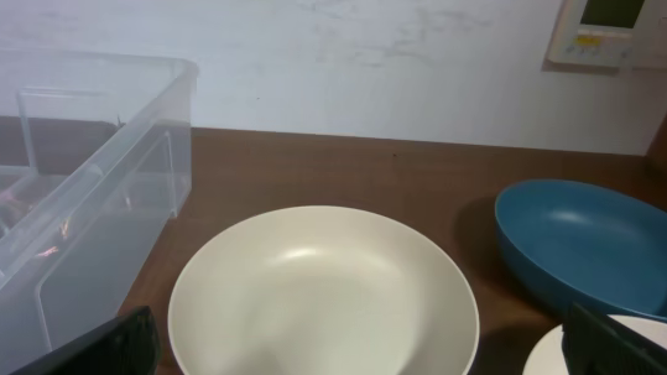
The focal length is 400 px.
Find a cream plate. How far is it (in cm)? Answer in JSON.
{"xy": [324, 306], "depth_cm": 32.2}
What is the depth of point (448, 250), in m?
0.401
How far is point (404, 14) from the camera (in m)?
0.548
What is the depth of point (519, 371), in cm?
28.4
